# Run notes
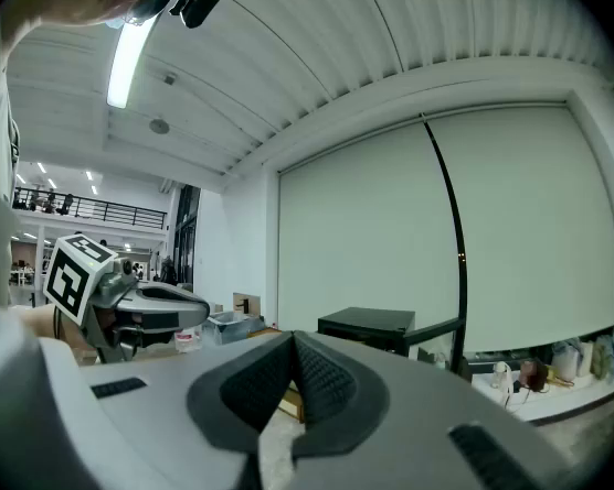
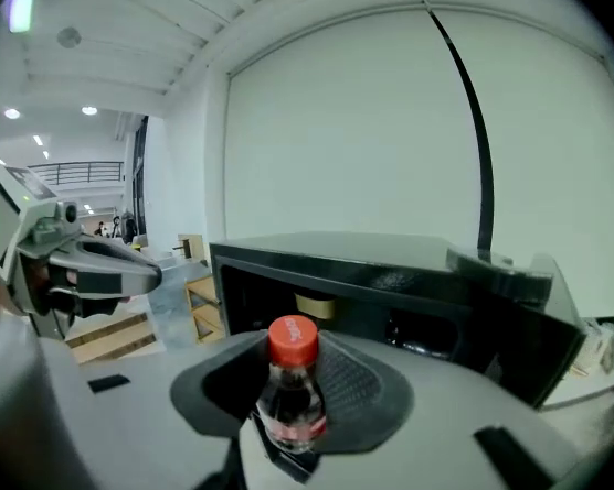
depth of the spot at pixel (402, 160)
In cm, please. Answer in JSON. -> {"answer_cm": 75}
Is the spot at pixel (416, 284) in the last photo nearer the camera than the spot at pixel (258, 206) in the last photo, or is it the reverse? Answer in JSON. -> {"answer": "spot at pixel (416, 284) in the last photo"}
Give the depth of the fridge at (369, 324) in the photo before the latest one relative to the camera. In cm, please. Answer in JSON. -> {"answer_cm": 65}
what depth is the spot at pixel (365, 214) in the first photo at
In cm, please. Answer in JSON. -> {"answer_cm": 149}
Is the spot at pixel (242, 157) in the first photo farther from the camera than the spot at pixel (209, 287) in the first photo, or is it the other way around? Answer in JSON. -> {"answer": "spot at pixel (209, 287) in the first photo"}
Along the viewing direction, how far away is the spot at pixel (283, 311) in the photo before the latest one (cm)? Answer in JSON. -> {"answer_cm": 187}
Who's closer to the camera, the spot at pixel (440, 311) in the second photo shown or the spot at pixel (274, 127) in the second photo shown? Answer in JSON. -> {"answer": "spot at pixel (440, 311) in the second photo shown"}
